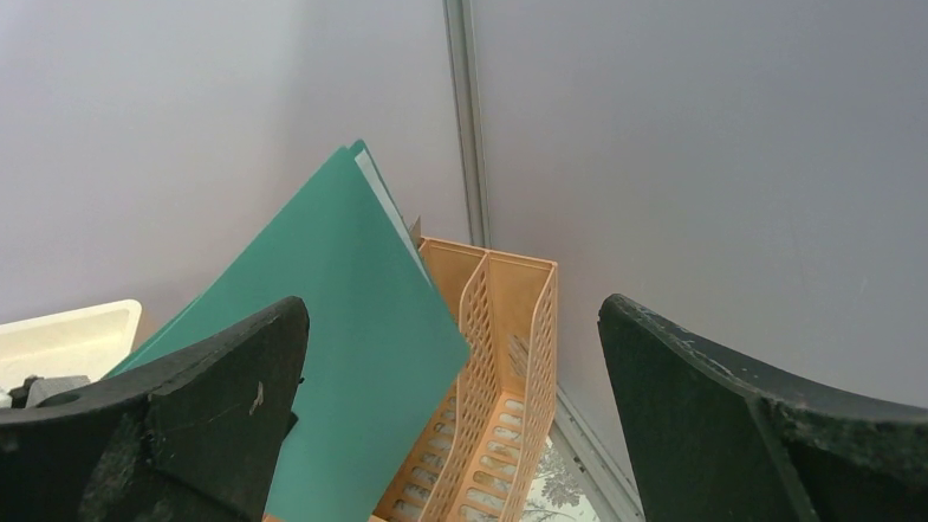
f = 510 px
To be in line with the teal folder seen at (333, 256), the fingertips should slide 9.0 centimeters left.
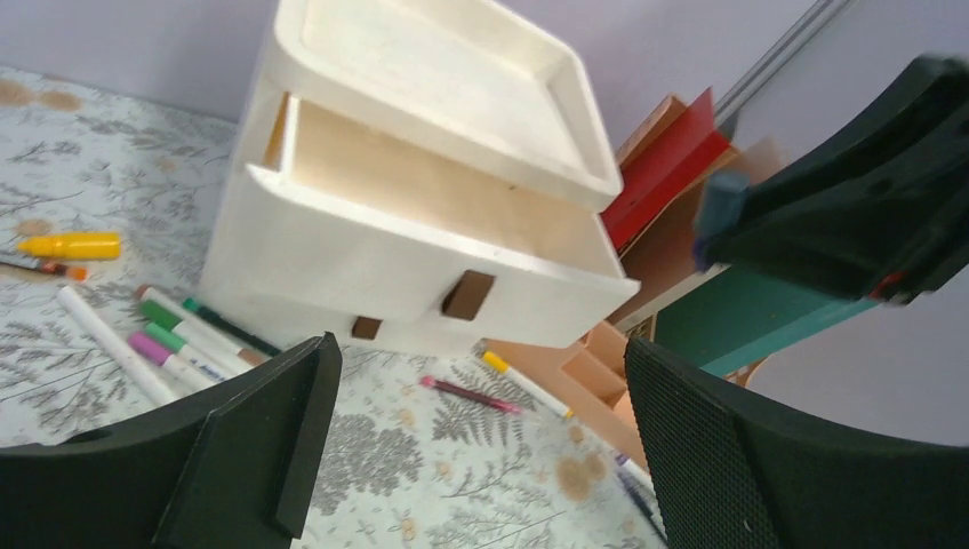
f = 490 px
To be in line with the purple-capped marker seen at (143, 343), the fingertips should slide 25.3 centimeters left.
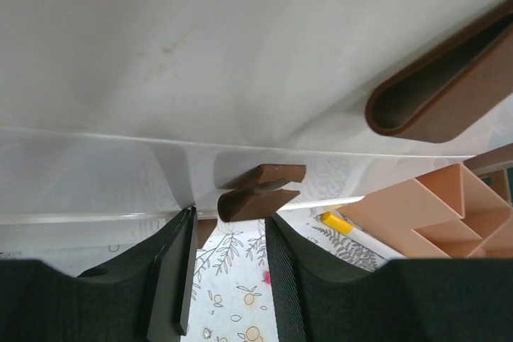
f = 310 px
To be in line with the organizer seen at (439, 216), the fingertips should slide 18.1 centimeters right.
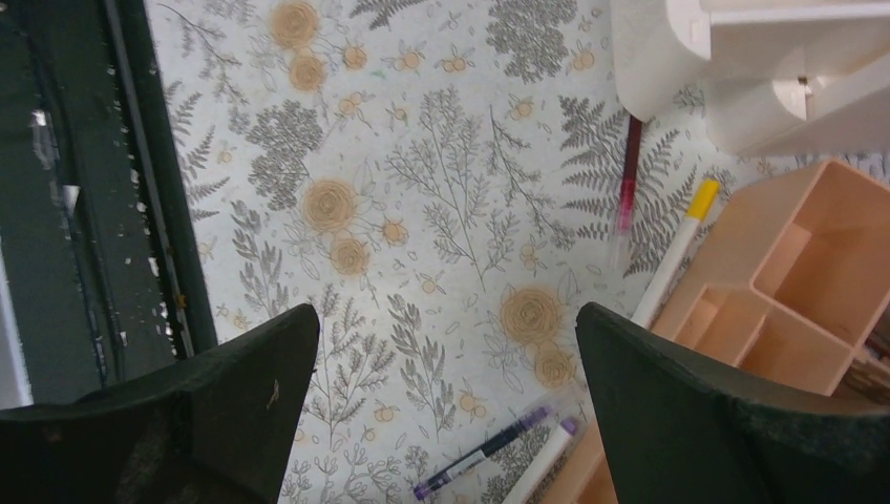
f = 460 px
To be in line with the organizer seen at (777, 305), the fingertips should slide 17.3 centimeters right.
